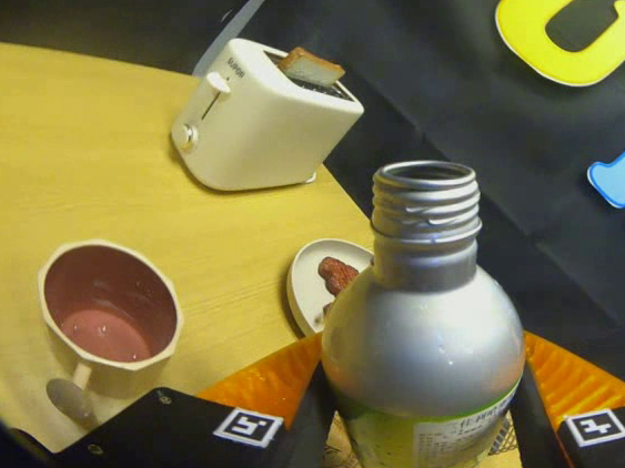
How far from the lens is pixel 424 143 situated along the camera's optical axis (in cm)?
65.4

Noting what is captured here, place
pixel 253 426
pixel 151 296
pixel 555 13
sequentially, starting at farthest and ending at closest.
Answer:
pixel 555 13 > pixel 151 296 > pixel 253 426

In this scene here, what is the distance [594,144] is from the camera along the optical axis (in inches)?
18.74

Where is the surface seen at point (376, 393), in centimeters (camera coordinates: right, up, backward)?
(1.4, -5.2, -9.3)

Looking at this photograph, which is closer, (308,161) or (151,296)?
(151,296)

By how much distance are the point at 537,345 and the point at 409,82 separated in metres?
0.68

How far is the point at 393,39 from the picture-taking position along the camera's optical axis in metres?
0.65

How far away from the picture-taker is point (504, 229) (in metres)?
0.60

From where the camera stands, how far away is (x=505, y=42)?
523 mm

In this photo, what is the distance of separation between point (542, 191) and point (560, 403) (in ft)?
1.96

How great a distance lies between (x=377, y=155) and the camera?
0.71 meters

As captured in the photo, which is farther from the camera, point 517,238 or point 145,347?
point 517,238

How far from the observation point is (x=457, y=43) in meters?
0.57

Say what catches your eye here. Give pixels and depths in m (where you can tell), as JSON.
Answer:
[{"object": "white toaster", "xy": [259, 120], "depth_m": 0.414}, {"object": "silver metal bottle", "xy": [422, 331], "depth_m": 0.088}, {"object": "black cloth wall", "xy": [485, 109], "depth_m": 0.576}, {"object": "wooden table", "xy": [9, 144]}, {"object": "orange ridged disc", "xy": [259, 388], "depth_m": 0.108}, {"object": "small white plate", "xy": [310, 286], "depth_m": 0.416}]

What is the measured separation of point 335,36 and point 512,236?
0.64 metres

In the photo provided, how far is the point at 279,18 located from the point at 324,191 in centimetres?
61.0

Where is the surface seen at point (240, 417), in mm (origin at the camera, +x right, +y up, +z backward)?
(-24, -56, -85)

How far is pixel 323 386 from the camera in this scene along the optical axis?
11.8 cm
